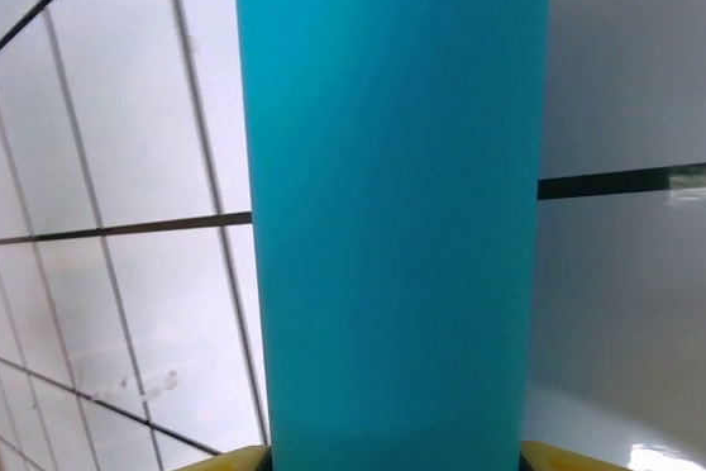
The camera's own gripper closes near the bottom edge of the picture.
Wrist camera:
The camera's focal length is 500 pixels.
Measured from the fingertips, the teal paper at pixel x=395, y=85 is 2.6 inches away.
